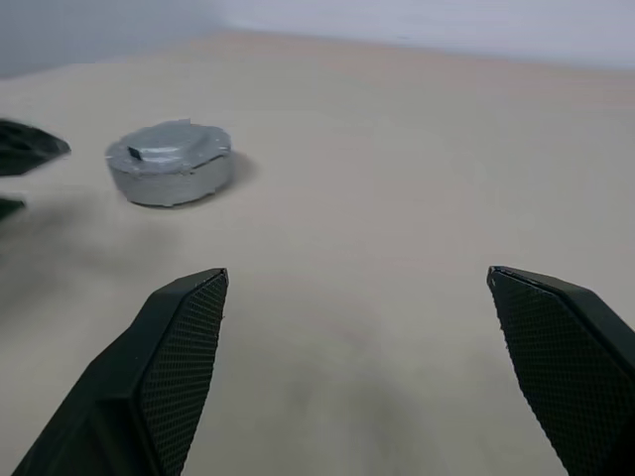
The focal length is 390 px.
Prompt: How far is it from the spot at pixel x=219, y=183 over to the lid seen at x=171, y=175?
a. 3.8 cm
b. 7.1 cm
Response: a. 3.8 cm

Prompt: Based on this photo, what's the distance between the spot at pixel x=368, y=368 and the spot at pixel x=513, y=256?
a. 7.1 cm
b. 10.8 cm
Response: b. 10.8 cm

Prompt: Do you think the lid seen at x=171, y=175 or the spot at pixel x=553, y=429 is closer to the camera?
a. the lid seen at x=171, y=175
b. the spot at pixel x=553, y=429
Response: b. the spot at pixel x=553, y=429

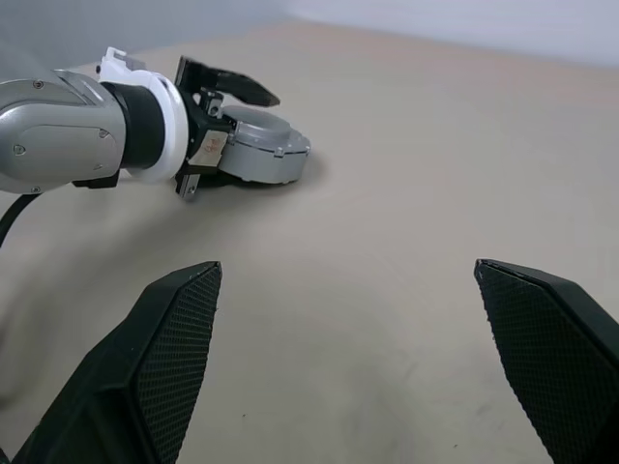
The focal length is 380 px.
Prompt: How far is it from the lid seen at x=263, y=148 over to the spot at pixel x=327, y=163?
a. 3.5 cm
b. 6.9 cm
Response: b. 6.9 cm

Prompt: Based on this photo, what's the distance between the spot at pixel x=230, y=156 and the spot at pixel x=36, y=327?
a. 30.0 cm
b. 15.1 cm
Response: b. 15.1 cm

Prompt: Do you think the spot at pixel x=56, y=251 or the spot at pixel x=327, y=163 is closer to the camera?
a. the spot at pixel x=327, y=163
b. the spot at pixel x=56, y=251
Response: b. the spot at pixel x=56, y=251

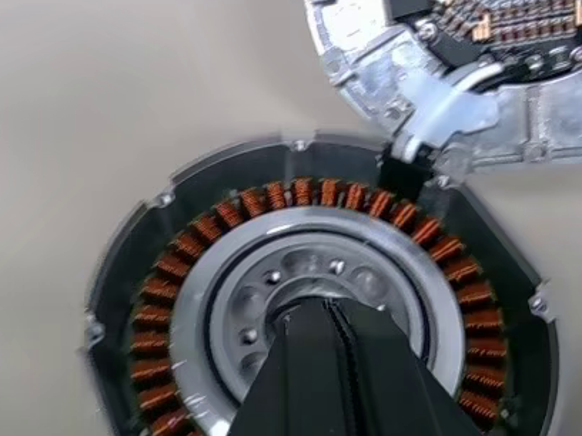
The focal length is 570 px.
Prompt: How far is it from the motor housing seen at x=154, y=328 over to the lid seen at x=381, y=84?
a. 7.2 cm
b. 15.6 cm
Response: a. 7.2 cm

Prompt: Based on this photo, what's the distance between the spot at pixel x=328, y=419 and the spot at pixel x=474, y=338?
a. 6.4 cm
b. 11.6 cm
Response: a. 6.4 cm

Prompt: Do you think the spot at pixel x=153, y=335 or the spot at pixel x=401, y=433 is closer to the camera?
a. the spot at pixel x=401, y=433
b. the spot at pixel x=153, y=335
Response: a. the spot at pixel x=401, y=433

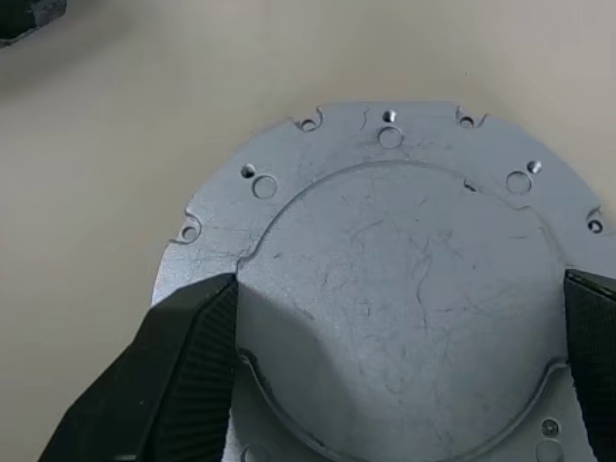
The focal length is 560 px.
Prompt: How far is it from the spot at pixel x=495, y=178 over to the spot at pixel x=344, y=137?
a. 20.5 cm
b. 5.5 cm
c. 2.9 cm
d. 10.7 cm
Response: c. 2.9 cm

Prompt: Based on this photo, what's the distance between the spot at pixel x=285, y=250 and the lid seen at x=402, y=316?
a. 11.1 cm
b. 2.3 cm
c. 1.1 cm
d. 5.0 cm
Response: b. 2.3 cm

